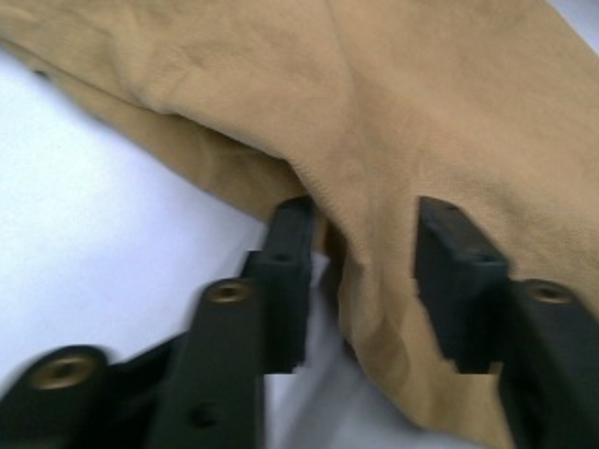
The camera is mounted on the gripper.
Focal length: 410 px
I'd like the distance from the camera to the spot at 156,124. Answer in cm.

13.4 cm.

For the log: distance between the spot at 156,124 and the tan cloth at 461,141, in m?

0.111 m.

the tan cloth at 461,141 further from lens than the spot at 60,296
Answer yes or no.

Yes.

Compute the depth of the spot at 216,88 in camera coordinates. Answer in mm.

125 mm.

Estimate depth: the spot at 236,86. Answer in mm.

127 mm.

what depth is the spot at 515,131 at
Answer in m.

0.166 m.

